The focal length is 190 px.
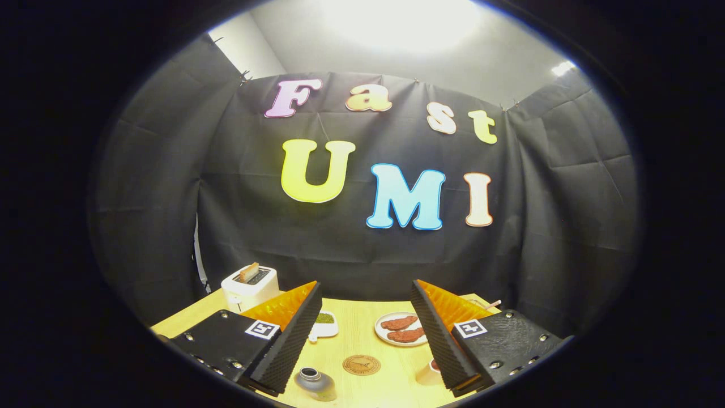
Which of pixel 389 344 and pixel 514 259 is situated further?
pixel 514 259

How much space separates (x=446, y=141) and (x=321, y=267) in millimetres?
842

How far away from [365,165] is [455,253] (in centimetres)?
58.4

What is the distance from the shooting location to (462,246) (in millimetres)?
754

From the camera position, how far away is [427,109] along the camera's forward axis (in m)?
0.772

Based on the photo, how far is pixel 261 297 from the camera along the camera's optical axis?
38.8cm

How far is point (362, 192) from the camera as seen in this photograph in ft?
2.316

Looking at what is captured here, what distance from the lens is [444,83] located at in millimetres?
820

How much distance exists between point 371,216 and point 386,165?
239 millimetres

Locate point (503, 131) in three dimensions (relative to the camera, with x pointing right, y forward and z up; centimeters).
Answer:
(86.9, 83.8, 58.7)

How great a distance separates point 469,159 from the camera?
784mm

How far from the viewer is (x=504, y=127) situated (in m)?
0.843

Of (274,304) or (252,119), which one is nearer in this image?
(274,304)

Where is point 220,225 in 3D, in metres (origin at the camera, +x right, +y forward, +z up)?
(-0.656, 0.635, -0.074)

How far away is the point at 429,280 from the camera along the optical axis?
72.7cm

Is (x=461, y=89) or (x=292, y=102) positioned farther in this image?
(x=461, y=89)

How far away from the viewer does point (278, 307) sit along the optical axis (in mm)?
94

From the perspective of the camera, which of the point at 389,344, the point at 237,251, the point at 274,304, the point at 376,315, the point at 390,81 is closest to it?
the point at 274,304

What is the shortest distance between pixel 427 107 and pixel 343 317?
1.095 meters

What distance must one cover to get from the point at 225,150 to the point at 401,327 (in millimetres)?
1067

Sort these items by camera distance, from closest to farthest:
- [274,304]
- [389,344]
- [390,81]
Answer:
[274,304], [389,344], [390,81]

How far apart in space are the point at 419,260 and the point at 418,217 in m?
0.202

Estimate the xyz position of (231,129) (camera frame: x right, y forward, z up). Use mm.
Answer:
(-674, 644, 464)
